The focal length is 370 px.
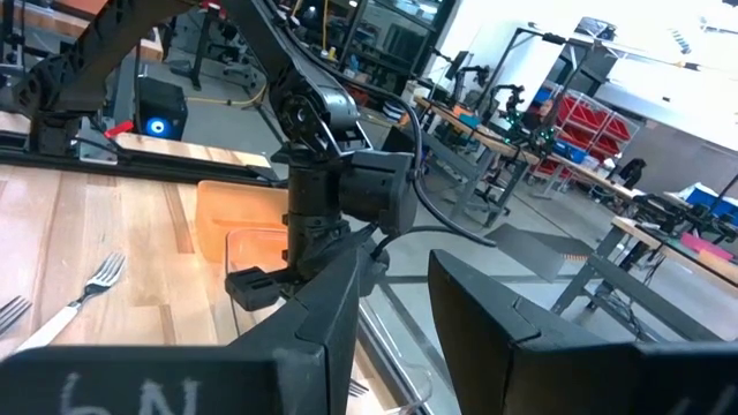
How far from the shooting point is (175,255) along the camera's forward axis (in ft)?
1.685

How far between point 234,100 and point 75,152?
11.779 ft

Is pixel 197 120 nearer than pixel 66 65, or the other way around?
pixel 66 65

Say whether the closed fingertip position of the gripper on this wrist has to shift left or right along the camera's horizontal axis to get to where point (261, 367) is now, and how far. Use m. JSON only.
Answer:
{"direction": "left", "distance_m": 0.020}

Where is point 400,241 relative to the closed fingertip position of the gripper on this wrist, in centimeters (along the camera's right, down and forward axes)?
(23.4, 24.7, 260.1)

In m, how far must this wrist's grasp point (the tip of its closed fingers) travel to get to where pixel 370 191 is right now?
0.233

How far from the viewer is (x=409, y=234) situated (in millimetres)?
2811

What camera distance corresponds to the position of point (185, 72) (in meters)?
3.913

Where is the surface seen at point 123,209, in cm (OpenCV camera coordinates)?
(-36.0, 0.7, 55.3)

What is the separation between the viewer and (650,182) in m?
5.034

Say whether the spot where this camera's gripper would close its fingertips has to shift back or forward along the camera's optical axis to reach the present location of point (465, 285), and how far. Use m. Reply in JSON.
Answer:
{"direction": "back", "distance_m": 0.027}

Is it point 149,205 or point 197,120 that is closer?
point 149,205

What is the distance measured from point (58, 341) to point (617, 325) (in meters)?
3.410

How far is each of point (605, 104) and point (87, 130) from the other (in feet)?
19.705

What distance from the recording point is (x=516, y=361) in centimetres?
6.1

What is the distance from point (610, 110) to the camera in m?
5.128

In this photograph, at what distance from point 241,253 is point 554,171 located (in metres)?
6.015

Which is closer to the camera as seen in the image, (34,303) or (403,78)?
(34,303)

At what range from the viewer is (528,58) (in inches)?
155.73

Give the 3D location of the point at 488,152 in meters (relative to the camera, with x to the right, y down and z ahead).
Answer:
(1.071, -0.456, 3.302)

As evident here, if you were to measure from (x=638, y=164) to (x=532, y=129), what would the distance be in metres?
2.812

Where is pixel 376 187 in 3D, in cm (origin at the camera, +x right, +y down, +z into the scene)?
(0.9, -1.5, 33.8)

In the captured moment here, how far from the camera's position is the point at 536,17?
4.115m

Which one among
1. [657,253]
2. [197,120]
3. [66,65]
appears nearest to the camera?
[66,65]

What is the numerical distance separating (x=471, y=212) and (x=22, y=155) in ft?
11.876

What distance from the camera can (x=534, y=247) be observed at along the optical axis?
3678 millimetres

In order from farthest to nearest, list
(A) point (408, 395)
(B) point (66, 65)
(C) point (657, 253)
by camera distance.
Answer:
1. (C) point (657, 253)
2. (B) point (66, 65)
3. (A) point (408, 395)
